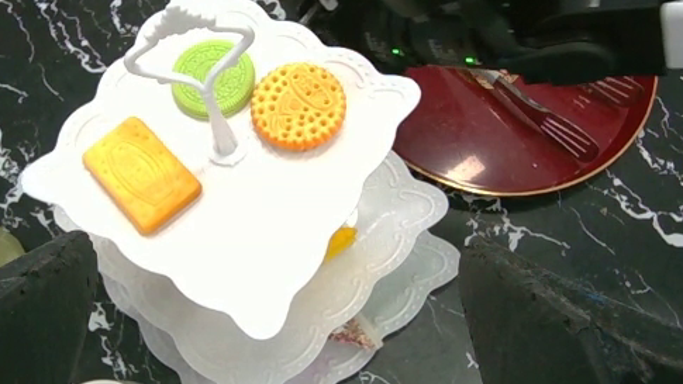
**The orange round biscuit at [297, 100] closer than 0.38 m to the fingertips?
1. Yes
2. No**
1

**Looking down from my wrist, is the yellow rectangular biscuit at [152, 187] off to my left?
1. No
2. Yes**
2

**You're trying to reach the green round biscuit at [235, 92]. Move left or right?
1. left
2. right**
1

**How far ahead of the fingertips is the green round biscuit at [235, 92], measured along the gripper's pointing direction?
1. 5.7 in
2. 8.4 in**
1

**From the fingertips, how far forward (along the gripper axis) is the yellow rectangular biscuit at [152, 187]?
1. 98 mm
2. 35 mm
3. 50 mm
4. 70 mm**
1

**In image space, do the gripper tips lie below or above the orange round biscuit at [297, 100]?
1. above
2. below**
2

